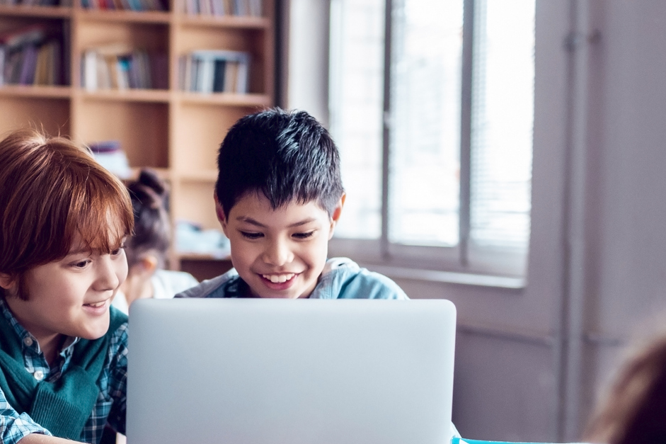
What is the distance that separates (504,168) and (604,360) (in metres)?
0.86

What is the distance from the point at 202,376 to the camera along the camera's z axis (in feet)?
3.91

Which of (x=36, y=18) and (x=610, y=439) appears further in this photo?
(x=36, y=18)

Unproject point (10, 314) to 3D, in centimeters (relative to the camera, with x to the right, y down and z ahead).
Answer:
(-44, 13, 154)

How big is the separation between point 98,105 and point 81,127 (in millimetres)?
132

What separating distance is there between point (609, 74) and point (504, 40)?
727 millimetres

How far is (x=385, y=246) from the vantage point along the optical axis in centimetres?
445

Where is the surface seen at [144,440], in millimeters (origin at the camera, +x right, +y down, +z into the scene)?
(-202, 233, 1198)

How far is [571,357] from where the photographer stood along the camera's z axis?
3.03 m

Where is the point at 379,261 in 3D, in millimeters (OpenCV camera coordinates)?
(180, 157, 4502)

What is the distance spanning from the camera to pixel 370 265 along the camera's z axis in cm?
460

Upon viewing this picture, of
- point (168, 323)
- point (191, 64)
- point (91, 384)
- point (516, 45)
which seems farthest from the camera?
point (191, 64)

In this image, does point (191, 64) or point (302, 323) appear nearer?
point (302, 323)

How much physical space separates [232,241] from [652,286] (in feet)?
4.24

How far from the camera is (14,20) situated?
4891 millimetres

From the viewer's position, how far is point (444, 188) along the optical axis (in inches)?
159

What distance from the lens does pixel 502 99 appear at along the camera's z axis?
3.60 meters

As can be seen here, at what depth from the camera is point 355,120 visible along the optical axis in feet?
15.8

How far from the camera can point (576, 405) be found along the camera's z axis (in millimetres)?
3011

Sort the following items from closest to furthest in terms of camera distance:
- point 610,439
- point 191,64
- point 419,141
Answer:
point 610,439
point 419,141
point 191,64

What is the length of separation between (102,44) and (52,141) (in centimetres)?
354

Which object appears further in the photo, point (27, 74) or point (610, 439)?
point (27, 74)

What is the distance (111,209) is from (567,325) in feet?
5.86
